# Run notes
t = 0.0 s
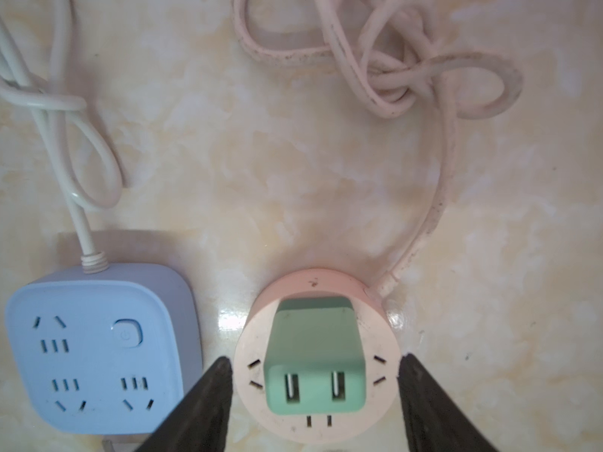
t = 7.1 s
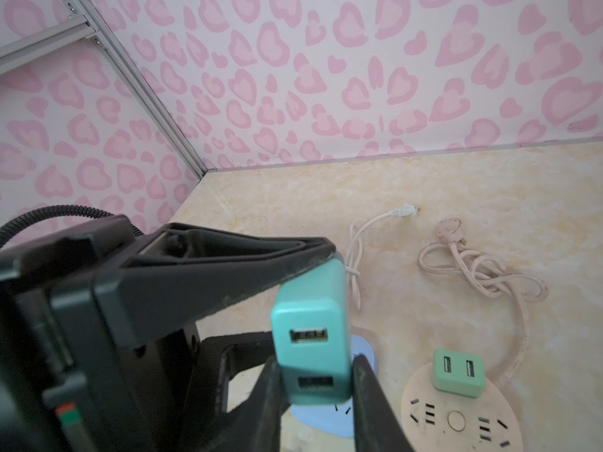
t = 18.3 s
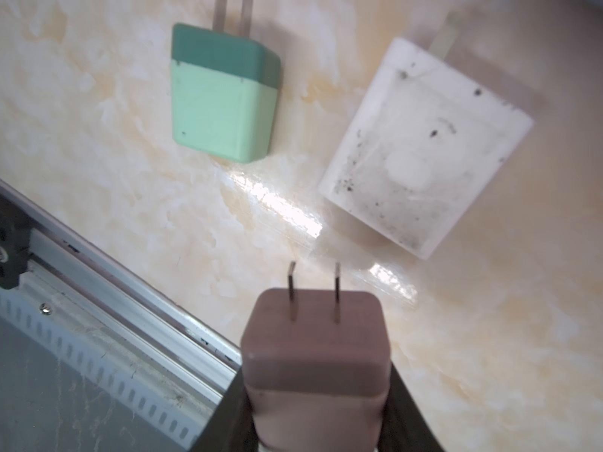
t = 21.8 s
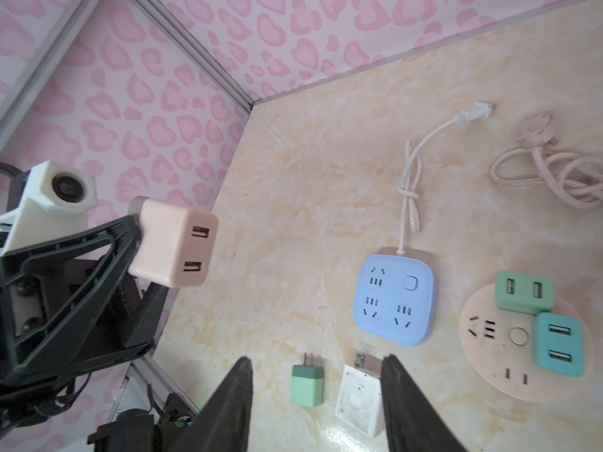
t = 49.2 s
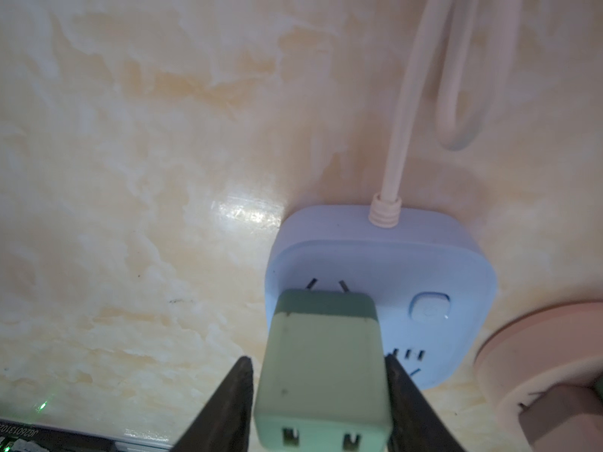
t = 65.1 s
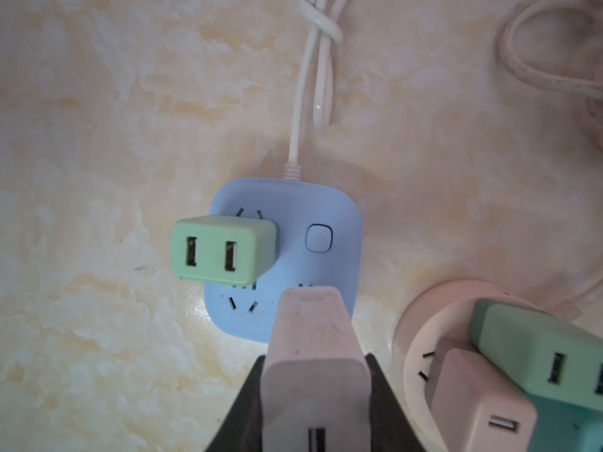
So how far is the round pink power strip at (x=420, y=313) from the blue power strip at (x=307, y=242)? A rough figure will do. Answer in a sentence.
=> The actual distance between the round pink power strip at (x=420, y=313) and the blue power strip at (x=307, y=242) is close to 9 centimetres.
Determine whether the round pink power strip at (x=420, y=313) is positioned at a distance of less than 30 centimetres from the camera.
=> yes
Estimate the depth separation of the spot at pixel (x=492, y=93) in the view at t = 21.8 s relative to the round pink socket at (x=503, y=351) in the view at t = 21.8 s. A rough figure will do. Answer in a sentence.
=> The distance from the camera to the spot at pixel (x=492, y=93) in the view at t = 21.8 s exceeds that to the round pink socket at (x=503, y=351) in the view at t = 21.8 s by 13 centimetres.
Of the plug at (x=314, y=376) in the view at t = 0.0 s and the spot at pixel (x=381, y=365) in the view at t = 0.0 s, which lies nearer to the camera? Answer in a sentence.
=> Measured from the camera, the closer of the plug at (x=314, y=376) in the view at t = 0.0 s and the spot at pixel (x=381, y=365) in the view at t = 0.0 s is the plug at (x=314, y=376) in the view at t = 0.0 s.
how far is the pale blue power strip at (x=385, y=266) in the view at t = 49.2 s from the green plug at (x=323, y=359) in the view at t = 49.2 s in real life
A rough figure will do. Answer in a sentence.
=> Taking depth into account, the green plug at (x=323, y=359) in the view at t = 49.2 s and the pale blue power strip at (x=385, y=266) in the view at t = 49.2 s are 4 centimetres apart.
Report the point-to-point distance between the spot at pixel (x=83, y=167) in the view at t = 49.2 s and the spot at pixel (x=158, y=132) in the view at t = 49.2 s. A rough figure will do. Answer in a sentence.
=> The distance from the spot at pixel (x=83, y=167) in the view at t = 49.2 s to the spot at pixel (x=158, y=132) in the view at t = 49.2 s is 5 centimetres.
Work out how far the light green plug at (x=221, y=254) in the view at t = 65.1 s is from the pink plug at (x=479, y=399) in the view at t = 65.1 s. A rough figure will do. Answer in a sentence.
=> Measured in 3D, the distance from the light green plug at (x=221, y=254) in the view at t = 65.1 s to the pink plug at (x=479, y=399) in the view at t = 65.1 s is 13 centimetres.
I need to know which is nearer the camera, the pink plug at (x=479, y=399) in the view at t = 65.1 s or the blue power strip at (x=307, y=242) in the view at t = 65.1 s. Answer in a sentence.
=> Between the pink plug at (x=479, y=399) in the view at t = 65.1 s and the blue power strip at (x=307, y=242) in the view at t = 65.1 s, the one more in the foreground is the pink plug.
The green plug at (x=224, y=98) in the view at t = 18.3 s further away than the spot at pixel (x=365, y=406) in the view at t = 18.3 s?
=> yes
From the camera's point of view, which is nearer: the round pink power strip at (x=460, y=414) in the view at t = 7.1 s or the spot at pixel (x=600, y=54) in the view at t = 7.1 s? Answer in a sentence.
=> Looking at the round pink power strip at (x=460, y=414) in the view at t = 7.1 s and the spot at pixel (x=600, y=54) in the view at t = 7.1 s, what sits nearer the lens is the round pink power strip at (x=460, y=414) in the view at t = 7.1 s.
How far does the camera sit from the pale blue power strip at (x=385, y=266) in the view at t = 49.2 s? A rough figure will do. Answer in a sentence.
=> Looking through the camera, the pale blue power strip at (x=385, y=266) in the view at t = 49.2 s is about 10 centimetres away.
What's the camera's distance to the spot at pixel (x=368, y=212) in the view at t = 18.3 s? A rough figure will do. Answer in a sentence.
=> The depth of the spot at pixel (x=368, y=212) in the view at t = 18.3 s is 10 centimetres.
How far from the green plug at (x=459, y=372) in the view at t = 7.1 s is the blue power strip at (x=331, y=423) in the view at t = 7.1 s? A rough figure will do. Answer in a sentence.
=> The segment joining the blue power strip at (x=331, y=423) in the view at t = 7.1 s and the green plug at (x=459, y=372) in the view at t = 7.1 s has a length of 14 centimetres.
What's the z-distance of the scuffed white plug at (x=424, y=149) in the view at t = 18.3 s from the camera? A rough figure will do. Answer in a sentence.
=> The image puts the scuffed white plug at (x=424, y=149) in the view at t = 18.3 s at a depth of 9 centimetres.
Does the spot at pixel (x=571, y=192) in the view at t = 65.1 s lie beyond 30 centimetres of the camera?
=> no
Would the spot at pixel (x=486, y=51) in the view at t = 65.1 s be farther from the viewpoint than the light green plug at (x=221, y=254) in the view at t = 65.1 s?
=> yes
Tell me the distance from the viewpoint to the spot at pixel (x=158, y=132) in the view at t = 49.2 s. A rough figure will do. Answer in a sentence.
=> The depth of the spot at pixel (x=158, y=132) in the view at t = 49.2 s is 11 centimetres.
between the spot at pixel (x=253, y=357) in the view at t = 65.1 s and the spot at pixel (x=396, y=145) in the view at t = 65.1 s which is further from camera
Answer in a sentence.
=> Of the spot at pixel (x=253, y=357) in the view at t = 65.1 s and the spot at pixel (x=396, y=145) in the view at t = 65.1 s, the one sitting further away is the spot at pixel (x=253, y=357) in the view at t = 65.1 s.
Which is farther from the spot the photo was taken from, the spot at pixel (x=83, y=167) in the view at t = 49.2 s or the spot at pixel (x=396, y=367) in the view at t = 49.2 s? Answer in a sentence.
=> Between the spot at pixel (x=83, y=167) in the view at t = 49.2 s and the spot at pixel (x=396, y=367) in the view at t = 49.2 s, the one lying at greater depth is the spot at pixel (x=83, y=167) in the view at t = 49.2 s.
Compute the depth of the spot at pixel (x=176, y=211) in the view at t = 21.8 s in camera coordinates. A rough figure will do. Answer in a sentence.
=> Relative to the camera, the spot at pixel (x=176, y=211) in the view at t = 21.8 s sits at a depth of 14 centimetres.
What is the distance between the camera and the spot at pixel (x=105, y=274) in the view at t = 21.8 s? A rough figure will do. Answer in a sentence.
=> The image puts the spot at pixel (x=105, y=274) in the view at t = 21.8 s at a depth of 14 centimetres.
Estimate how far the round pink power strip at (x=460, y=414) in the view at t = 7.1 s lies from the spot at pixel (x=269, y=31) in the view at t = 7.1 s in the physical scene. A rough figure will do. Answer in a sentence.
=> The actual distance between the spot at pixel (x=269, y=31) in the view at t = 7.1 s and the round pink power strip at (x=460, y=414) in the view at t = 7.1 s is close to 63 centimetres.
